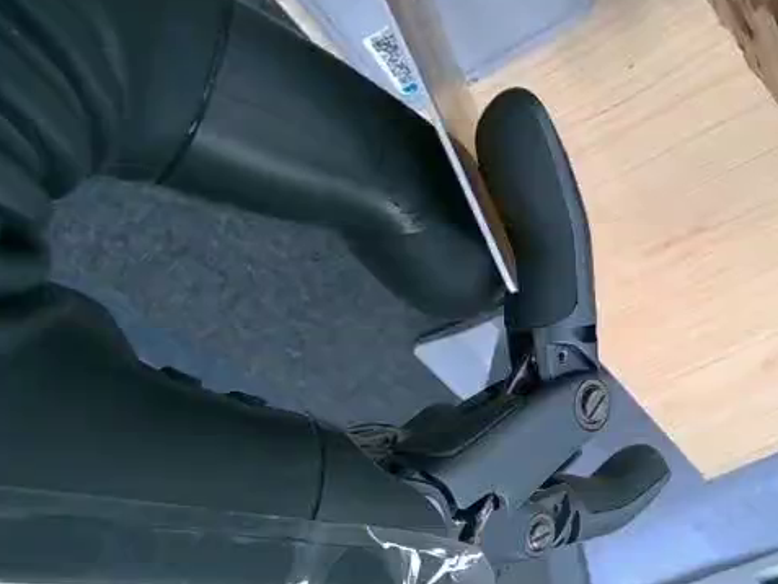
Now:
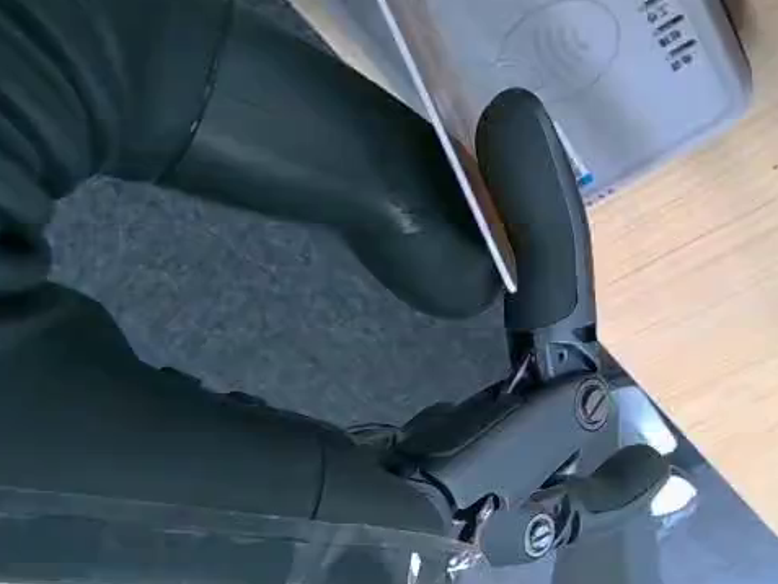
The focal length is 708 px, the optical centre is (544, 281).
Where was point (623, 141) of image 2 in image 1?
[482, 31]
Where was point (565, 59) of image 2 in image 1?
out of view
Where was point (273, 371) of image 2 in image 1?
[181, 284]
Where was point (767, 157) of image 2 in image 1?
[622, 57]
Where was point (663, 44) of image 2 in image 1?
out of view
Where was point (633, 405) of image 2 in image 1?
hidden
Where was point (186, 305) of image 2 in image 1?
[85, 215]
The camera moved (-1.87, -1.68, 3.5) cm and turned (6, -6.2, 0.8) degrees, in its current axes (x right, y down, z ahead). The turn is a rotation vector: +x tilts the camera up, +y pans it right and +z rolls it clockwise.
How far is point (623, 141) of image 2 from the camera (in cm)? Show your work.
Match in image 1: (482, 31)
Lens distortion: small
With the camera's turn undone = (482, 31) rotated by (-6, 6.2, -0.8) degrees = (557, 113)
Disparity in x = 557 - 623 = -66 px
Pixels from centre = 557 - 544 = 13 px
Depth = (focal length * move right - pixels from centre * move ahead) / disparity = (708 * (-1.87) - 13 * 3.5) / (-66) = (-1323.96 - 45.5) / (-66) = -1369.46 / (-66) = 20.7 cm
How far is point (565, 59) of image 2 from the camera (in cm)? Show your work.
Match in image 1: out of view, so can't triangulate
Depth by eye: about 18.8 cm
